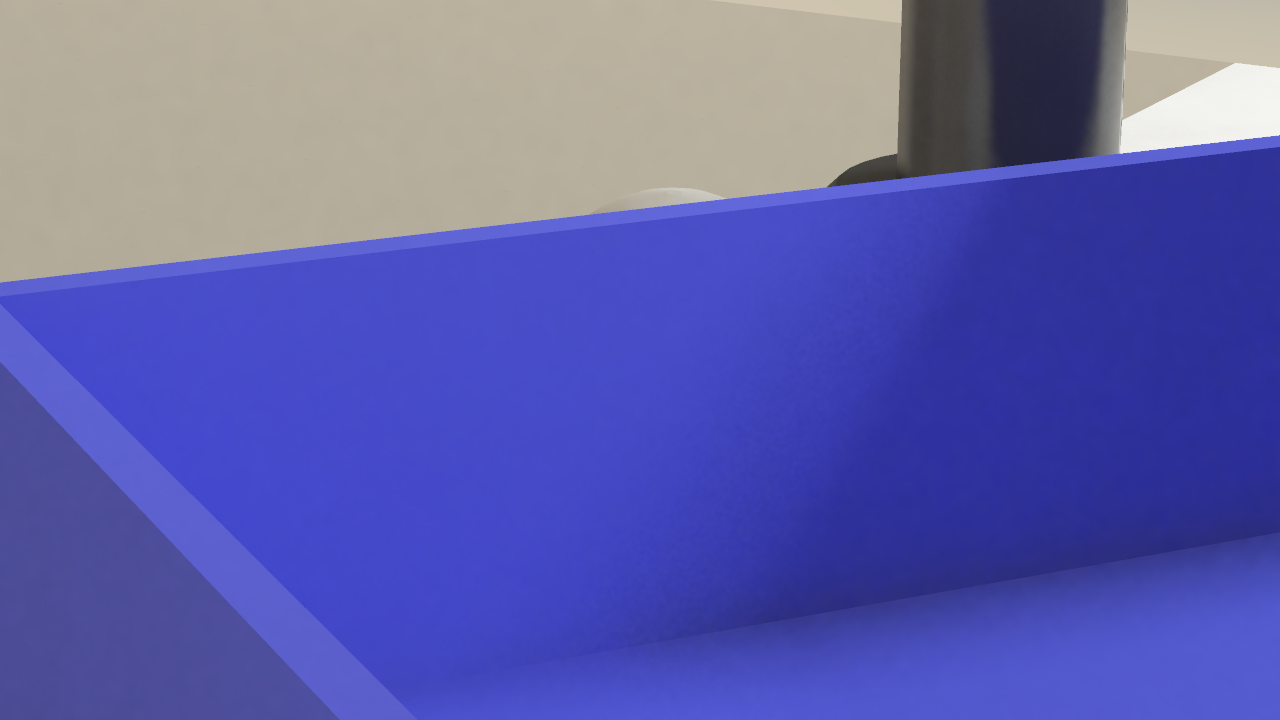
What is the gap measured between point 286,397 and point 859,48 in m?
4.887

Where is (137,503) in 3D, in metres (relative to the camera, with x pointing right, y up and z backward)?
(-0.060, -0.017, -0.386)

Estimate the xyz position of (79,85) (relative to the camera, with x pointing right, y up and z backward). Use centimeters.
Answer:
(-86.8, 42.5, -503.2)

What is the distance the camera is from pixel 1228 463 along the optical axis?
0.576 m

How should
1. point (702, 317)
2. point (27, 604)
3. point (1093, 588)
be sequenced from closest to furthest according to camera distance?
point (27, 604) < point (702, 317) < point (1093, 588)

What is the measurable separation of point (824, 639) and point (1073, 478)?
5.8 cm

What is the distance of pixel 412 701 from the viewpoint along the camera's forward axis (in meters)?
0.511

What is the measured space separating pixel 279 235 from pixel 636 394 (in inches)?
146.29

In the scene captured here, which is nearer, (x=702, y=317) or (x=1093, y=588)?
(x=702, y=317)

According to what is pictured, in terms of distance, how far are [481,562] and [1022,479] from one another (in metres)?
0.101

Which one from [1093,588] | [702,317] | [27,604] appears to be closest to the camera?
[27,604]

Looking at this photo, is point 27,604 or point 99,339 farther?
point 99,339

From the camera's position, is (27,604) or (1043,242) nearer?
(27,604)

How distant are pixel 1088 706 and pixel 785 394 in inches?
2.79

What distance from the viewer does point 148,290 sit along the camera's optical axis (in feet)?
1.571

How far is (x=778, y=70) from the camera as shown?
5.170 metres

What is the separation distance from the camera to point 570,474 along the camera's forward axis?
0.518m

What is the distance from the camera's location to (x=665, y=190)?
60.5 cm

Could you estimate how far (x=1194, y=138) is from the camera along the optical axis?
887 millimetres

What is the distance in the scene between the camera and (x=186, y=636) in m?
0.373

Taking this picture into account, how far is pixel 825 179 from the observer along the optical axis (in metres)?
4.502

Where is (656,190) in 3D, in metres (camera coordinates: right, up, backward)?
(0.003, 0.032, -0.606)

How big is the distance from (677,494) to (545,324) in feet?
0.129
